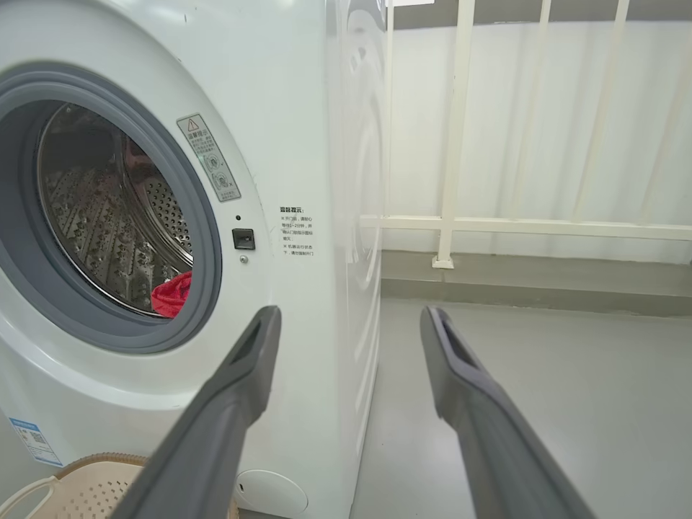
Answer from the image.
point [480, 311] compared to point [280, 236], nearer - Point [280, 236].
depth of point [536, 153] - 103.3 centimetres.
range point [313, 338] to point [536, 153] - 97.7 centimetres.
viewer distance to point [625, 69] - 90.2 centimetres.
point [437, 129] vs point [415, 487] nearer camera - Point [415, 487].
